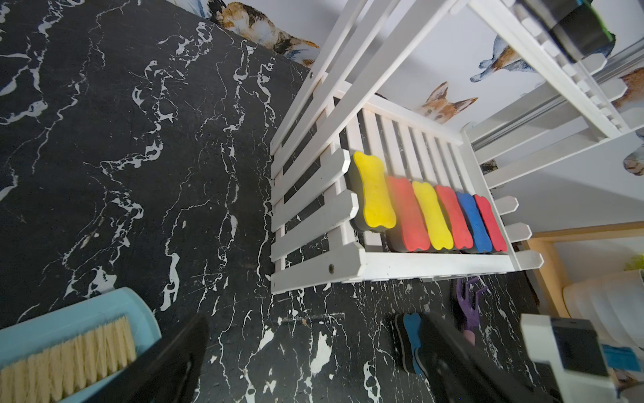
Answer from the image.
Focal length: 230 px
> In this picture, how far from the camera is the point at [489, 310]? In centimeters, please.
47.1
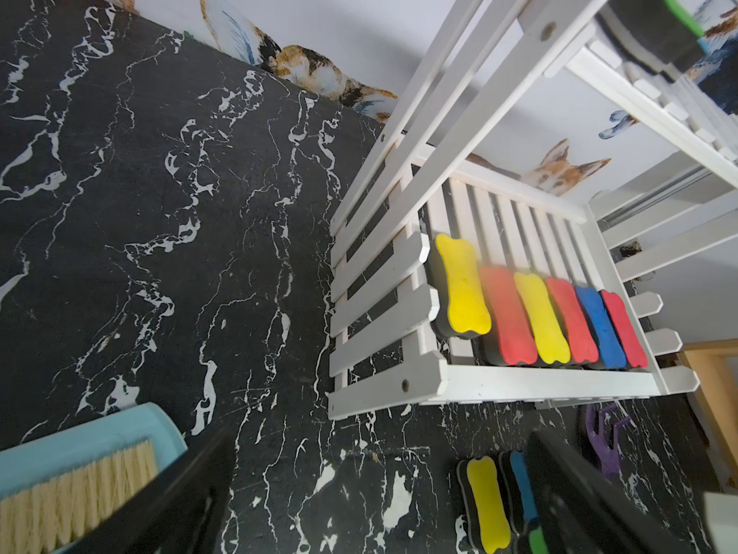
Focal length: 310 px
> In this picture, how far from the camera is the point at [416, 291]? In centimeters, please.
19.0
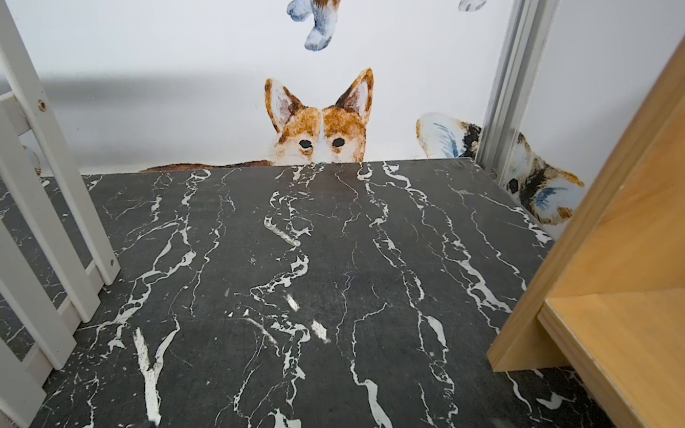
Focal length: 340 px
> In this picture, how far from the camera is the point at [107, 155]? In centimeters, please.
47.5
